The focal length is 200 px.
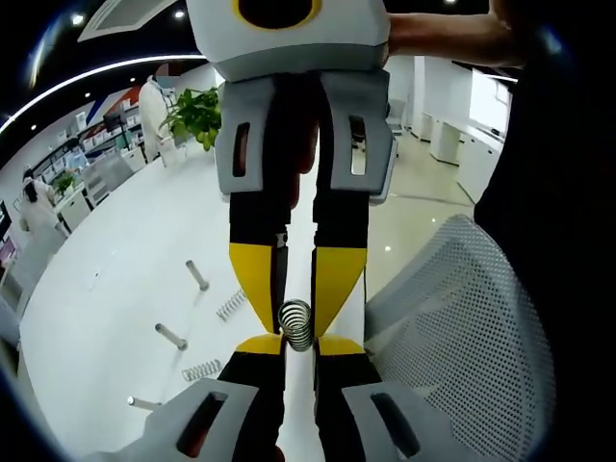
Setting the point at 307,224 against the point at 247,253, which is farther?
the point at 307,224

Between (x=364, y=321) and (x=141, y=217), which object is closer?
(x=364, y=321)

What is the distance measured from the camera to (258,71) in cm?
7.0

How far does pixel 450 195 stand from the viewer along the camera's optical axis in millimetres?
1939

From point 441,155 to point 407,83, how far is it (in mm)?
2431

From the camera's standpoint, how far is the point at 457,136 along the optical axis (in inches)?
88.04

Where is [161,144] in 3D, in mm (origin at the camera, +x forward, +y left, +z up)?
(703, 659, 443)

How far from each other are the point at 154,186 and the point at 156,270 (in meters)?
0.530

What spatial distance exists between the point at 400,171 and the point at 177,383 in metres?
2.885

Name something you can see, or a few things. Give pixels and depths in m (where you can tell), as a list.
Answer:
- white table (107, 290)
- small steel spring (295, 324): 0.091 m

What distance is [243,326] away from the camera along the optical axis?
0.239 metres

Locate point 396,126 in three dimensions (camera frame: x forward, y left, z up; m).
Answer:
(2.414, -1.356, 1.653)

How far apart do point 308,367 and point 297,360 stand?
0.015 m

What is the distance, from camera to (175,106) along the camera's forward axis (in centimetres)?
56.0

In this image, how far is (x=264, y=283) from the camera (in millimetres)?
86

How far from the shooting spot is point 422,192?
2004 mm

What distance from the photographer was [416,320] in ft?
0.605

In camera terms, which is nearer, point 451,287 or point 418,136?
point 451,287
